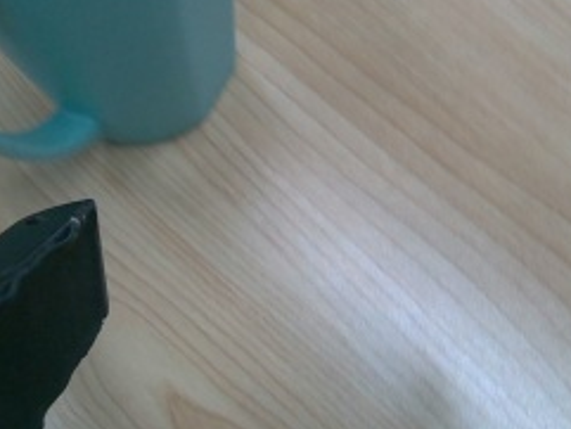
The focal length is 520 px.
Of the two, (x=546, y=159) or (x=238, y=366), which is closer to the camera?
(x=238, y=366)

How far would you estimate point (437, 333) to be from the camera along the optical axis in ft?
0.54

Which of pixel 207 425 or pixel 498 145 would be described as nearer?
pixel 207 425

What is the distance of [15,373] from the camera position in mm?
66

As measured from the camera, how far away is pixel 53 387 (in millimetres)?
76

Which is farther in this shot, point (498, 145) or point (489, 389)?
point (498, 145)

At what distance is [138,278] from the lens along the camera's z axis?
0.576 ft

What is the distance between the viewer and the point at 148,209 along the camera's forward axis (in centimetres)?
18.5

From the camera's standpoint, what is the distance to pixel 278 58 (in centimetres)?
21.0

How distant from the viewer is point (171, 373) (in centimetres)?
16.3

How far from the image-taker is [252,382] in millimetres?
161

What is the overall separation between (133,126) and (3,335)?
13.0 cm

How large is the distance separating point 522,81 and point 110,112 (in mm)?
157

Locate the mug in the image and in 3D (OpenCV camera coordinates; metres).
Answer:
(126, 10), at (-0.041, -0.053, 0.133)

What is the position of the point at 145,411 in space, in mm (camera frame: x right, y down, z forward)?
(-42, 59, 159)

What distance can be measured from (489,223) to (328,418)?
8.4 centimetres

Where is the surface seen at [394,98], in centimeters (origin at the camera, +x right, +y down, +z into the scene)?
(4.3, -4.6, 19.9)

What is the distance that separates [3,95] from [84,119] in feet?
0.20
